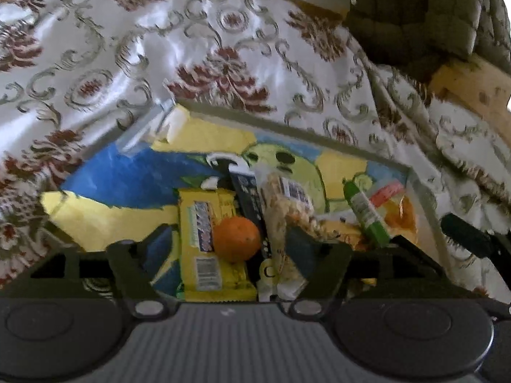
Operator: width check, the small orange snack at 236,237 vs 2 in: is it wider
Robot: no
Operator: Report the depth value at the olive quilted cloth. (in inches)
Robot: 17.9 in
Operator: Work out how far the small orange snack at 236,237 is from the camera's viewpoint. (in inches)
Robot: 7.4 in
